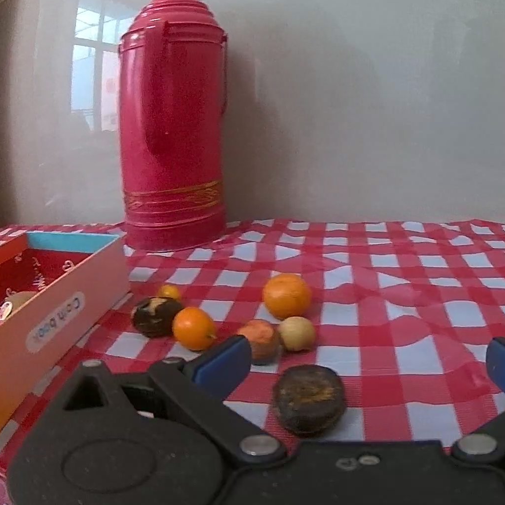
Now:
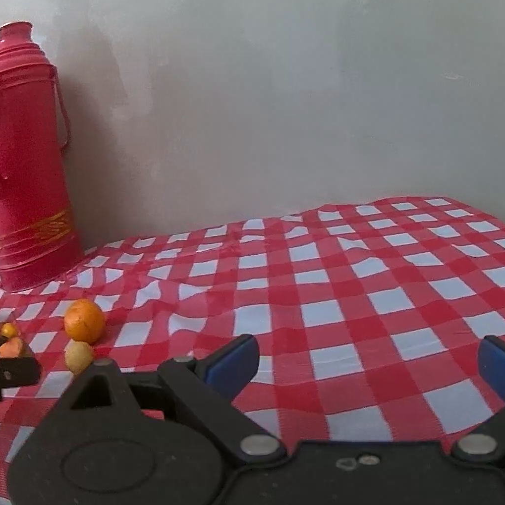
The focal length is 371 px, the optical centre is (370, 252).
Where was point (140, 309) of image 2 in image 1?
[335, 290]
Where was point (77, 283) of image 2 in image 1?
[235, 254]
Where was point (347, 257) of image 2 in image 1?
out of view
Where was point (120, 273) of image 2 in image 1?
[294, 252]
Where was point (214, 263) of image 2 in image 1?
[393, 257]
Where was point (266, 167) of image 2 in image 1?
[426, 175]
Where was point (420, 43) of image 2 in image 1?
out of view
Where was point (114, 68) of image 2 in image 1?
[284, 50]
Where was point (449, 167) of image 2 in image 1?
out of view
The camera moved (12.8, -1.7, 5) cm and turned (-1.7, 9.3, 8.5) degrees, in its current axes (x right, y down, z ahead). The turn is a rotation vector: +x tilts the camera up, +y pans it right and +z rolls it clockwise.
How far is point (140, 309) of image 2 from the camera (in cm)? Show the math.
Match in image 1: (335, 290)
Lens distortion: too large to triangulate
Depth: about 28.9 cm
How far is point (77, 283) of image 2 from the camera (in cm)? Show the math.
Match in image 1: (235, 254)
Lens distortion: too large to triangulate
Depth: about 33.8 cm
